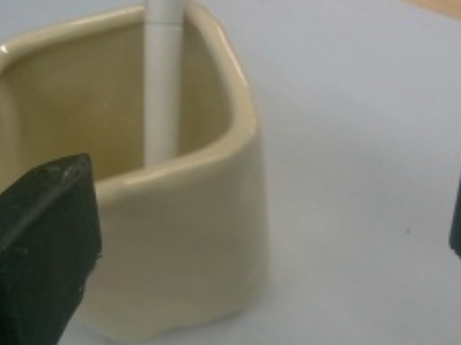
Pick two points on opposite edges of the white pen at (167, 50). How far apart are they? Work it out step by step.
Actual size ≈ 1.2 cm
Endpoints: (146, 50), (181, 51)
Size in pixels = √((181 - 146)² + (51 - 50)²) = 35 px
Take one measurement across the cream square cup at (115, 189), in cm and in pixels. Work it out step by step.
Actual size ≈ 12.7 cm
Endpoints: (76, 22), (151, 337)
Size in pixels = √((151 - 76)² + (337 - 22)²) = 324 px
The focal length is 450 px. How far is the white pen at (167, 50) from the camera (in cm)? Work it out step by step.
Distance = focal length · actual size / size in pixels = 450 · 1.2 / 35 = 15.4 cm
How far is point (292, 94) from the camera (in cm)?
27.6
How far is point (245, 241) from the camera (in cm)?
15.6
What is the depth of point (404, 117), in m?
0.258
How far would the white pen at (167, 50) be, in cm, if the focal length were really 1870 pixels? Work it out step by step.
Distance = focal length · actual size / size in pixels = 1870 · 1.2 / 35 = 64.1 cm
